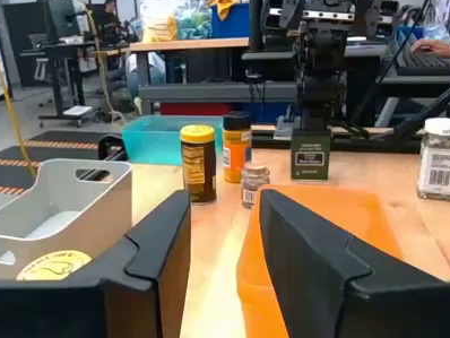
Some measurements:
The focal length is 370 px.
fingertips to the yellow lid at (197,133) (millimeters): 402
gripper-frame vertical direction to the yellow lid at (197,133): down
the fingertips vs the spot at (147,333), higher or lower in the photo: higher
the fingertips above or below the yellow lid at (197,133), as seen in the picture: below
